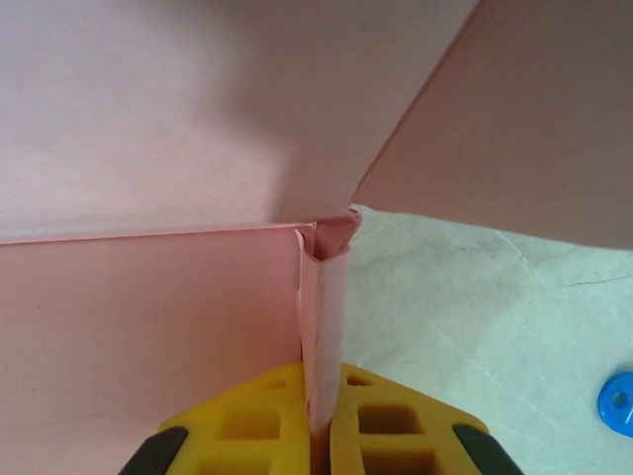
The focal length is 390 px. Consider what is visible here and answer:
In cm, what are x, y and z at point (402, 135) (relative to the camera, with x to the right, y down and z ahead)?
(2.3, -2.7, 9.9)

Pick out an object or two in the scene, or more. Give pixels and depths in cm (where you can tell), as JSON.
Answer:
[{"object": "thin upright pink wall", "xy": [325, 307], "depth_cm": 7.3}, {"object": "blue disc", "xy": [618, 404]}]

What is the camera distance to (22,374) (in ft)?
0.282

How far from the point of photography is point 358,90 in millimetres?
95

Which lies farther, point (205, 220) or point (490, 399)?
point (490, 399)

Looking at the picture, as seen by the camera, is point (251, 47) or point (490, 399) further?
point (490, 399)

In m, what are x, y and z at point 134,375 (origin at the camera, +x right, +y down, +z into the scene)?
(-0.042, 0.032, 0.091)

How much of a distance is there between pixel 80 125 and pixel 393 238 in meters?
0.079

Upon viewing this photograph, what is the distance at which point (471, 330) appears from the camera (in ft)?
0.383

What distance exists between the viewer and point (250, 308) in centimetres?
9.6

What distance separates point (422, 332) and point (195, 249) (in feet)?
0.223

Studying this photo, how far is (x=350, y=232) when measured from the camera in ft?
0.319

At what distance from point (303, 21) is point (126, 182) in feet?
0.179

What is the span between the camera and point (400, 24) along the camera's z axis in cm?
9.4

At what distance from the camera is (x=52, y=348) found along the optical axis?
86mm

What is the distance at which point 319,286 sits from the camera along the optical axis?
0.241ft

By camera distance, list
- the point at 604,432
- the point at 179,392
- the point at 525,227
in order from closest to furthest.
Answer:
1. the point at 179,392
2. the point at 525,227
3. the point at 604,432
